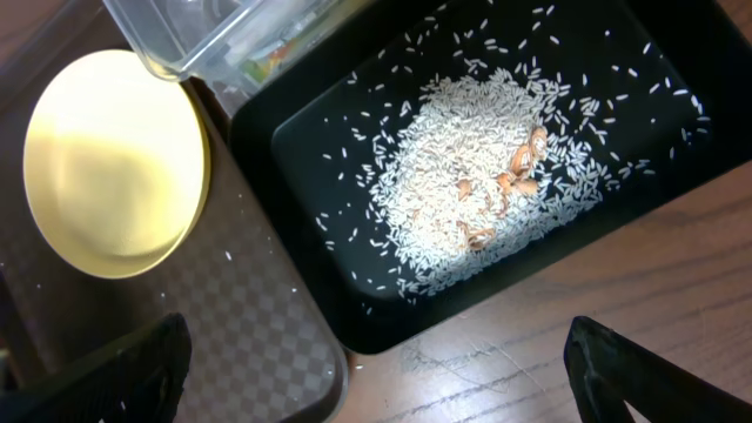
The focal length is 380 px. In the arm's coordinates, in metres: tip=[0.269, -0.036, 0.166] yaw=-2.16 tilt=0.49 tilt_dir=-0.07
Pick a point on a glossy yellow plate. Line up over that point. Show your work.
Glossy yellow plate: pixel (115, 150)
Where the gripper would land: (437, 259)
Gap right in the image ≈ -0.275 m
Gap up in the image ≈ 0.082 m
Image right, in the arm's axes = (cos(yaw), sin(yaw)) = (cos(-2.16), sin(-2.16)) = (-0.556, -0.831)
Image up, in the arm's axes = (-sin(yaw), cos(yaw)) = (0.831, -0.556)
Move = gap right · image right + gap up · image up = -0.275 · (-0.556, -0.831) + 0.082 · (0.831, -0.556) = (0.221, 0.183) m
Target = tip + move = (0.269, -0.036) + (0.221, 0.183) = (0.490, 0.147) m
Distance to move = √(0.221² + 0.183²) = 0.287 m
Lined up before moving (within 0.02 m)? 0.287 ≥ 0.02, so no
